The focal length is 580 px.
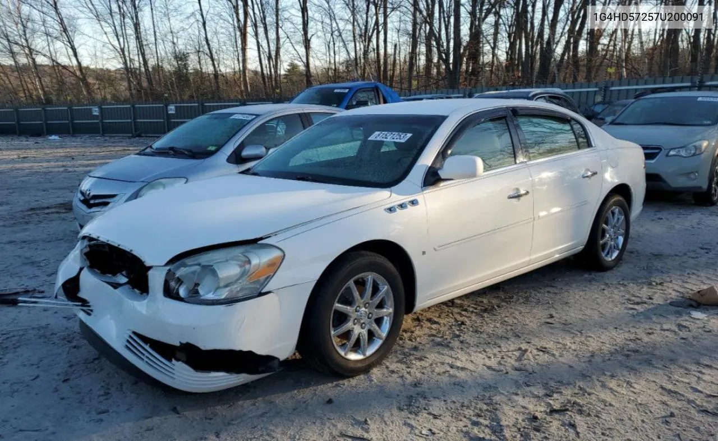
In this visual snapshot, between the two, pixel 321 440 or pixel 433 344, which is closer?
pixel 321 440

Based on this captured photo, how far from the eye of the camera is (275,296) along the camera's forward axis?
2.91m

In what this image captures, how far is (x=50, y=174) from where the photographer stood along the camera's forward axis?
13.0 metres

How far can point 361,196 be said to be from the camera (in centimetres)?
346

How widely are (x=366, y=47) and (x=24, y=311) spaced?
28.9 m

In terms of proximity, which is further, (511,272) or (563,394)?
(511,272)

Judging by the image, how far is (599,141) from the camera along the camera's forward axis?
5.22 metres

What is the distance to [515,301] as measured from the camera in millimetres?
4629

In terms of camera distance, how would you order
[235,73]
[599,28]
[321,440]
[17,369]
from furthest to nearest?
[235,73], [599,28], [17,369], [321,440]

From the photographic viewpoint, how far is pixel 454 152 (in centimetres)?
397

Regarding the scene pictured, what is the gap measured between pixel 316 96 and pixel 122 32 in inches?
1315

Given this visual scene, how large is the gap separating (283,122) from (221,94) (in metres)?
32.2

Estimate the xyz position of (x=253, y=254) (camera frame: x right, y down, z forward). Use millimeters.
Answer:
(-530, 171, 2902)

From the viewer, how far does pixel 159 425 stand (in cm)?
292

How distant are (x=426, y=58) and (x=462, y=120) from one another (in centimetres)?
2818

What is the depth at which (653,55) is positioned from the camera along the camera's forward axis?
27406mm

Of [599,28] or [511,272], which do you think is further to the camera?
[599,28]

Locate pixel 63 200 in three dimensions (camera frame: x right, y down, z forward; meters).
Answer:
(-4.81, -0.32, 9.38)

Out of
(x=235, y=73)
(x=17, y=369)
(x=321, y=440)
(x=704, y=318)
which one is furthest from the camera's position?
(x=235, y=73)

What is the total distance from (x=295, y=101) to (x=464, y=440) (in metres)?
10.4

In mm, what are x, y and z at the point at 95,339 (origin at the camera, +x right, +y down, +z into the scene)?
(-1440, 647, 3141)

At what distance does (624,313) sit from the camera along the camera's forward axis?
4328mm

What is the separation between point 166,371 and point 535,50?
93.3 feet
